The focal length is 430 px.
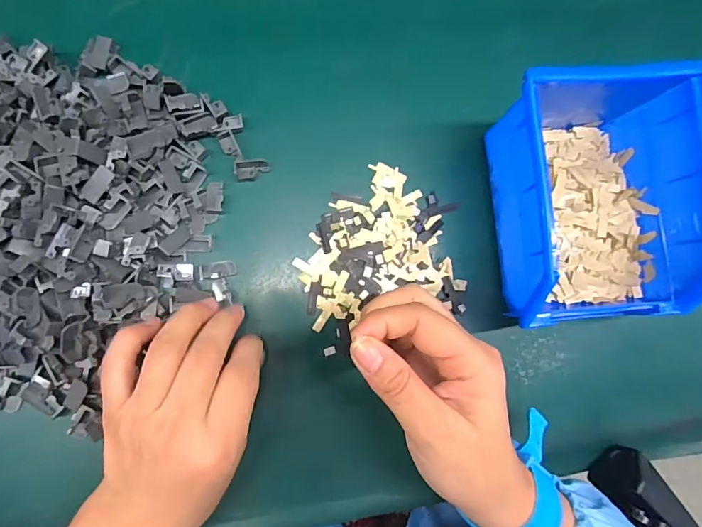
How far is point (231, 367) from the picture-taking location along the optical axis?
216 mm

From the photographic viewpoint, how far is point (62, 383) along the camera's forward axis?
0.779ft

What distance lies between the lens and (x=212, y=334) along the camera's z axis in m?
0.22

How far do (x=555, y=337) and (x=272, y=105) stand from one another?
24.9cm

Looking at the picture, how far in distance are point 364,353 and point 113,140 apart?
0.641 feet

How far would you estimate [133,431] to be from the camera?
19.6 centimetres

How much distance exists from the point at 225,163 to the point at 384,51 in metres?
0.13

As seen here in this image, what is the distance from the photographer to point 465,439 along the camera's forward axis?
0.644ft

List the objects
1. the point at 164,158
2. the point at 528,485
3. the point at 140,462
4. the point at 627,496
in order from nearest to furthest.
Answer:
the point at 140,462 < the point at 528,485 < the point at 164,158 < the point at 627,496

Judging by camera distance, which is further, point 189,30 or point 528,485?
point 189,30

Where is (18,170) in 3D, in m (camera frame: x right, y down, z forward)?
(-0.184, -0.052, 0.222)

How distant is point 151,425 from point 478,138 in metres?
0.27

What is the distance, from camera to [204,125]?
0.872 feet

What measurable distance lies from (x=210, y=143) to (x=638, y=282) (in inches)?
11.58

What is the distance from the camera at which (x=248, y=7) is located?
0.29 metres

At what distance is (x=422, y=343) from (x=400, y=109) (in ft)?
0.57

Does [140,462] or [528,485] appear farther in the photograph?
[528,485]

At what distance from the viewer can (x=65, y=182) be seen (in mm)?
226

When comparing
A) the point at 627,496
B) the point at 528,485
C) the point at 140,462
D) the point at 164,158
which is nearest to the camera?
the point at 140,462

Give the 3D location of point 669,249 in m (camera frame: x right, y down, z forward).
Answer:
(0.193, -0.009, 0.279)

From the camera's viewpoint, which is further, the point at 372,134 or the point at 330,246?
the point at 372,134

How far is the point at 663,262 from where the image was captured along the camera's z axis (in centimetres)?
28.3

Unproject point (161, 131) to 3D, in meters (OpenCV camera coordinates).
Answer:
(-0.115, -0.080, 0.252)
